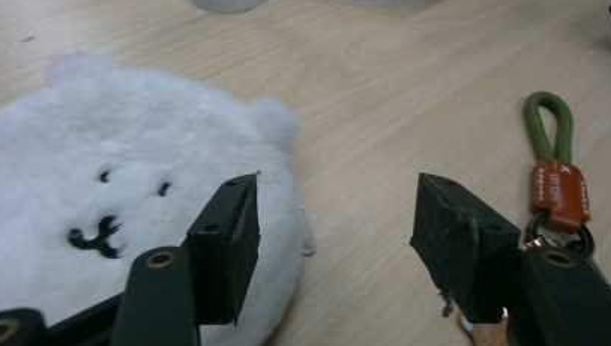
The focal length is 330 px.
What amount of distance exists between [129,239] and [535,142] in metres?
0.214

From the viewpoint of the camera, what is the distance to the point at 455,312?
0.131 meters

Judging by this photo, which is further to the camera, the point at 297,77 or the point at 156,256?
the point at 297,77

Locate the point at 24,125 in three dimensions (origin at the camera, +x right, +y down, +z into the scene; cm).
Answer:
(-11.7, -2.0, 13.6)

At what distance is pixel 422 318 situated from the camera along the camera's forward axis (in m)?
0.129

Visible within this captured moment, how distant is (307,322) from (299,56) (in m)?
0.168

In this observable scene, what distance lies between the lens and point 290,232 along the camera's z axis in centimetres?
12.3

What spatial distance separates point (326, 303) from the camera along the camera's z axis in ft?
0.428

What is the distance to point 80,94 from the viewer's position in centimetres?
14.3

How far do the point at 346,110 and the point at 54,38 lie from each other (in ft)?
0.657

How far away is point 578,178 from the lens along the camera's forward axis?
164mm

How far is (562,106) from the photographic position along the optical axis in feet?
0.663

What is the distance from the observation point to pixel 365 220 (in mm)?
153

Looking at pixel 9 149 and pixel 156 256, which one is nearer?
pixel 156 256

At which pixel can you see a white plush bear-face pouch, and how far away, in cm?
[105, 212], 12.5 cm

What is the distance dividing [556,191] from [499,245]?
0.125 metres

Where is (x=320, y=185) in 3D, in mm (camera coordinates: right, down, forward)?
(8, 6, 162)

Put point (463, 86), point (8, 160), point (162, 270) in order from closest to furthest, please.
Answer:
point (162, 270), point (8, 160), point (463, 86)
